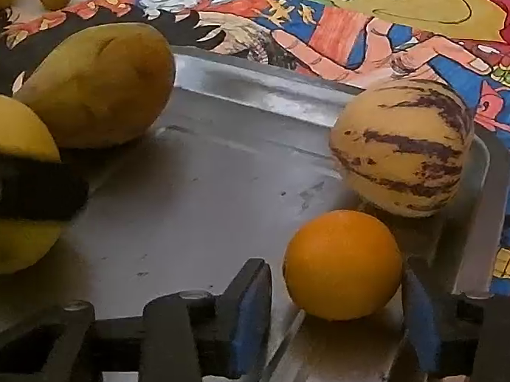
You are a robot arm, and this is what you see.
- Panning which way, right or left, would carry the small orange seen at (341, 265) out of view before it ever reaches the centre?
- left
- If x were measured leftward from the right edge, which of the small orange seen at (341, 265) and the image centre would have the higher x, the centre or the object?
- the centre
